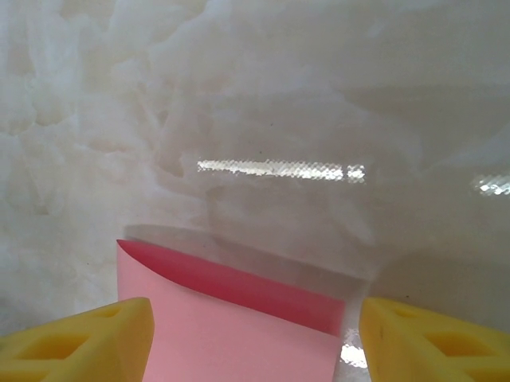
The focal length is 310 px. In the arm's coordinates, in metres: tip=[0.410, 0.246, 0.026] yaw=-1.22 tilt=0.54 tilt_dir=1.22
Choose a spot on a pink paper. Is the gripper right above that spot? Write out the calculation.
Pink paper: at (233, 325)
Spot straight below the gripper: (273, 294)
Error right in the image: about -0.016 m
Error up in the image: about -0.015 m
Image right, in the arm's axes = (cos(yaw), sin(yaw)) = (cos(-1.22), sin(-1.22)) = (0.344, -0.939)
Image up, in the arm's axes = (-sin(yaw), cos(yaw)) = (0.939, 0.344)
Move = error right * image right + error up * image up = -0.016 * (0.344, -0.939) + (-0.015) * (0.939, 0.344) = (-0.020, 0.010) m
New position = tip + move = (0.410, 0.246) + (-0.020, 0.010) = (0.390, 0.256) m
Length of the move = sqrt((-0.020)^2 + 0.010^2) = 0.022 m
Lined up (within 0.02 m)? 0.022 >= 0.02, so no
